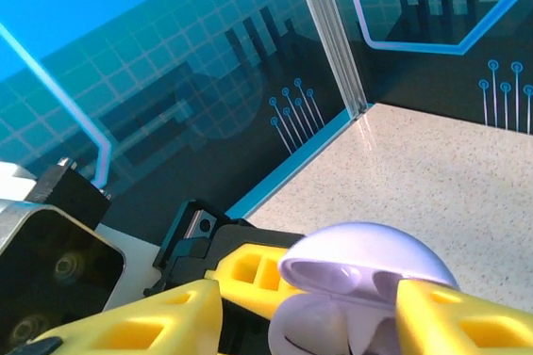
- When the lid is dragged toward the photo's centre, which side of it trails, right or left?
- Right.
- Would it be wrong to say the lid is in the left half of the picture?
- Yes.
